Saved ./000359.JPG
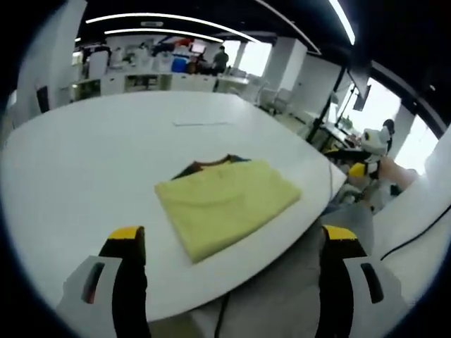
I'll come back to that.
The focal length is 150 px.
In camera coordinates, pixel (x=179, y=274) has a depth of 19.1 centimetres.
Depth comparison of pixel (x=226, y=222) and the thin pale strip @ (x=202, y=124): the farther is the thin pale strip @ (x=202, y=124).
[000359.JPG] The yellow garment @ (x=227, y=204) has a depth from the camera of 33.7 centimetres.
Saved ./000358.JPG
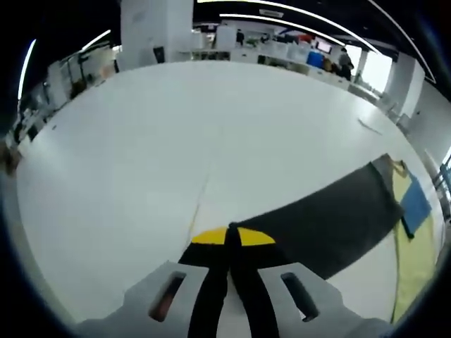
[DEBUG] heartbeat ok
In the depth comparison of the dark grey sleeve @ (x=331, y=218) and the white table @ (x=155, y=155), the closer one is the dark grey sleeve.
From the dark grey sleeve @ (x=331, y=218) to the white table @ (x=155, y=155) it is 24.7 centimetres.
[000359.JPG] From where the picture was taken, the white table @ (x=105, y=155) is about 33.2 centimetres away.
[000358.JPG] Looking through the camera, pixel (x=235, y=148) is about 21.3 centimetres away.
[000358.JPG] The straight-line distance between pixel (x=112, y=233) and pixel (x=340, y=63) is 475.0 centimetres.
